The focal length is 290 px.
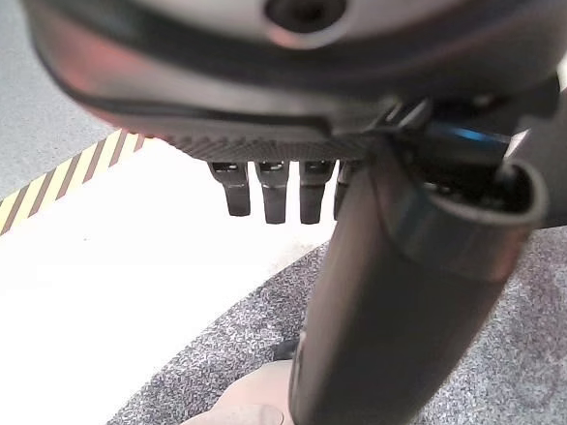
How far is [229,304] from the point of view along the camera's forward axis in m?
0.478

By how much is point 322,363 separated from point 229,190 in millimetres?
104

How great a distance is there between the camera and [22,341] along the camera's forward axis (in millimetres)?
473

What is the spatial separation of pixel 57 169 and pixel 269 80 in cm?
73.2

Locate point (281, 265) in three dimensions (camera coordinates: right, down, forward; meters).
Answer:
(-0.004, 0.094, 0.502)

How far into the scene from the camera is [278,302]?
0.474 m

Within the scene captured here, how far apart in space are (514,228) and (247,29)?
5.1 centimetres

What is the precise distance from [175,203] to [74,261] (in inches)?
7.69

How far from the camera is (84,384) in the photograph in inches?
17.32

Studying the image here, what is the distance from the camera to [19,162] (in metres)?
0.636

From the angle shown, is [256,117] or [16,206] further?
[16,206]

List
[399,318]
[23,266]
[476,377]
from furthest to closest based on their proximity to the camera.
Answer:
[23,266]
[476,377]
[399,318]

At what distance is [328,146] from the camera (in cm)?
6.8

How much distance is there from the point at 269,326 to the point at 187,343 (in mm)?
131

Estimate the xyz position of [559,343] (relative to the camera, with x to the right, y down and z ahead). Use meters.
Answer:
(0.428, 0.202, 0.413)

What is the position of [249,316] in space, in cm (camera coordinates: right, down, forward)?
(-5.6, 16.9, 46.7)

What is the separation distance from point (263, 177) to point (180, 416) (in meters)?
0.438

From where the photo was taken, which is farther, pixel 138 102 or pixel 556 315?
pixel 556 315

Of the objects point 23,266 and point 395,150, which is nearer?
point 395,150

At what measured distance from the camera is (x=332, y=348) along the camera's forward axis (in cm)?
5.5

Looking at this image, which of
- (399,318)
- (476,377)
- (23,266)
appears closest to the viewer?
(399,318)

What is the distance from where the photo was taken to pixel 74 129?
0.668 meters

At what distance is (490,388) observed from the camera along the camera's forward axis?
393 mm
